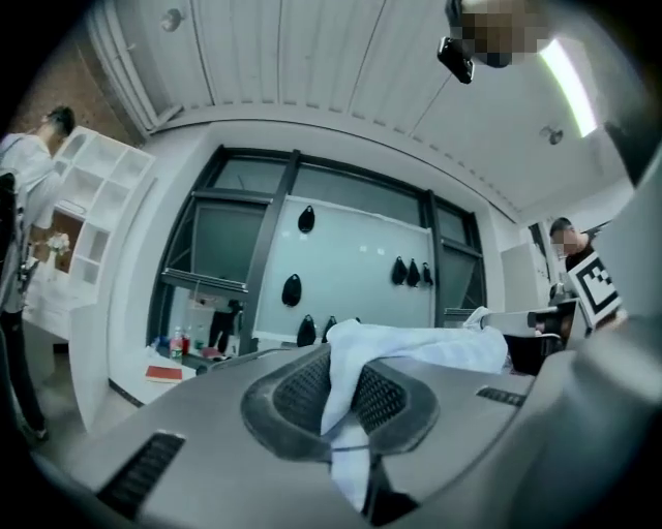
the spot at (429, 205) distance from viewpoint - 165.9 cm
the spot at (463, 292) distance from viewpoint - 159.9 cm
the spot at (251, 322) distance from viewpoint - 101.2 cm
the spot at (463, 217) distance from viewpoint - 192.2 cm
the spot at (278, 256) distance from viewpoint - 125.7 cm
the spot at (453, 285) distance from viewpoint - 156.4 cm
